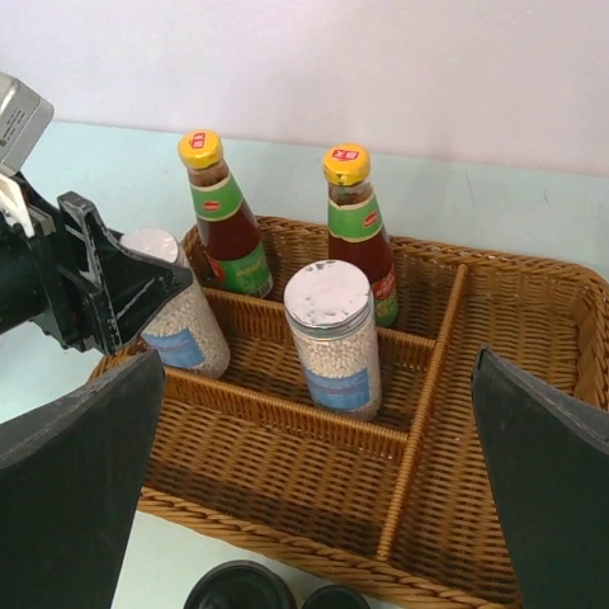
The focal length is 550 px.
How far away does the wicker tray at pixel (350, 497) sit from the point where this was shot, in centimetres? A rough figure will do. 42 centimetres, roughly.
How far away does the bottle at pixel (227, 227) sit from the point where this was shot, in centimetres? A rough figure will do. 46 centimetres, roughly.
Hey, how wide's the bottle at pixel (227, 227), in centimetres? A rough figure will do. Around 4 centimetres across.
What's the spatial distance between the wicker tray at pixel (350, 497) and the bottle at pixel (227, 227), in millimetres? They're about 239 millimetres apart.
